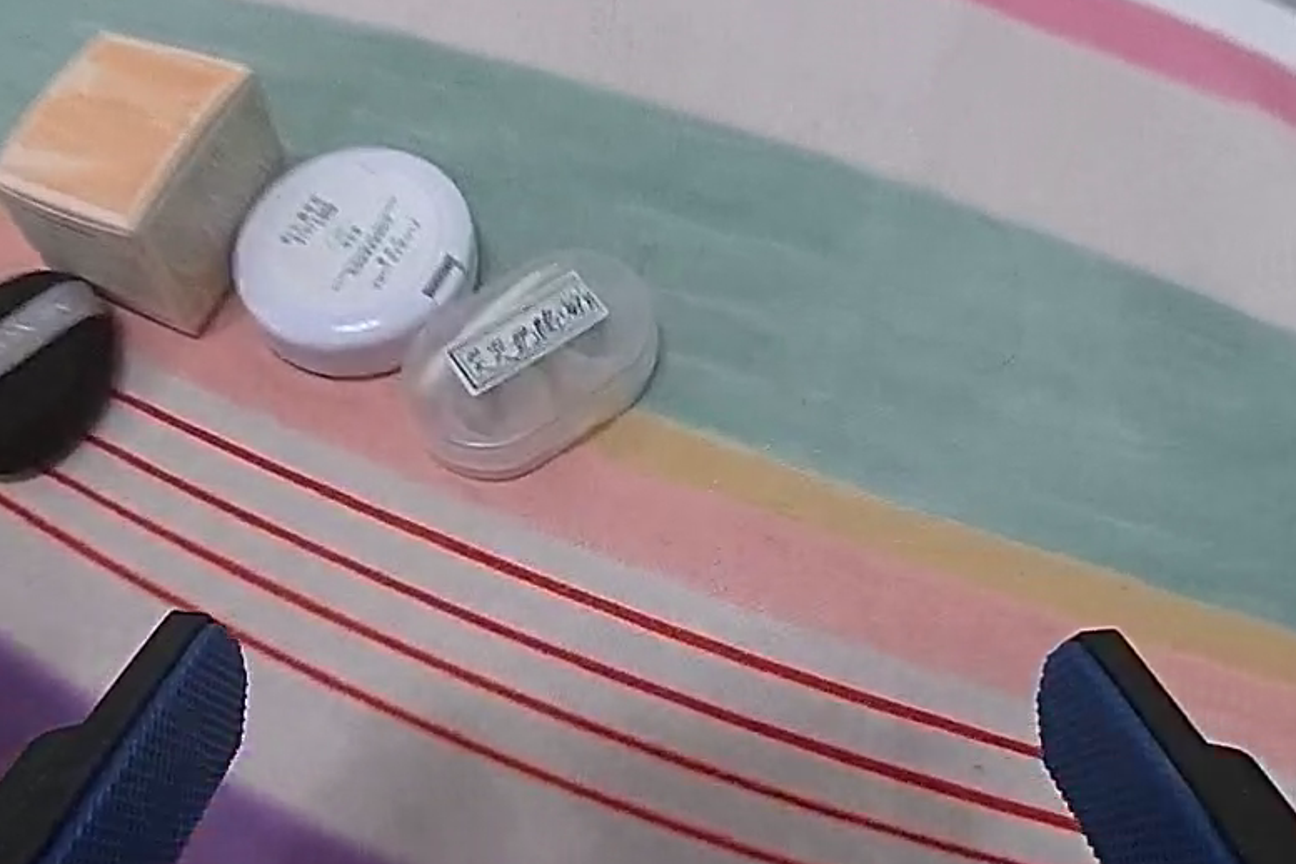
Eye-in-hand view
To crop this photo so the small wooden cube @ (130, 175) stays in but the white translucent lid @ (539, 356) is cut off, which side should I trim from, left or right?
(A) right
(B) left
Answer: A
If a robot correctly reported which side of the white translucent lid the small wooden cube @ (130, 175) is on, what did it report, left or right?
(A) right
(B) left
Answer: B
